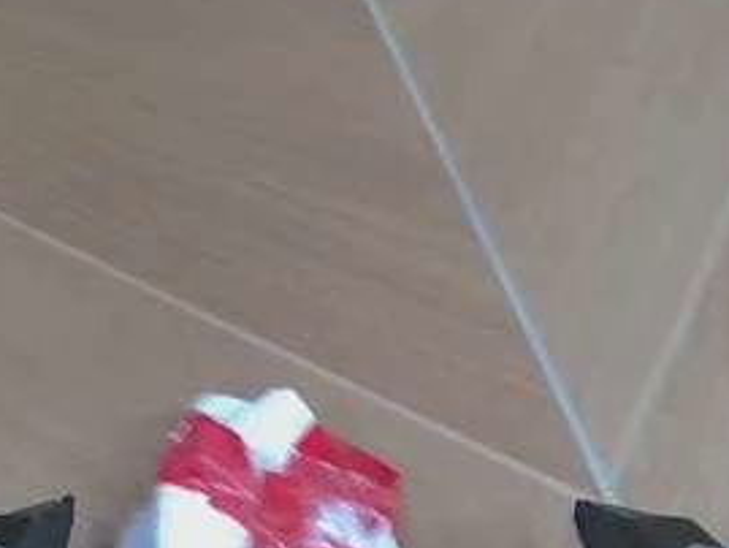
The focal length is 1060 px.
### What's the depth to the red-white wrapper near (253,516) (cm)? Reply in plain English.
About 20.8 centimetres.

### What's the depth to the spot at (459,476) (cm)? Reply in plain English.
About 24.6 centimetres.

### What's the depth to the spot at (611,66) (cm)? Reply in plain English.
About 32.6 centimetres.

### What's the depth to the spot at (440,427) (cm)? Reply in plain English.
About 25.3 centimetres.

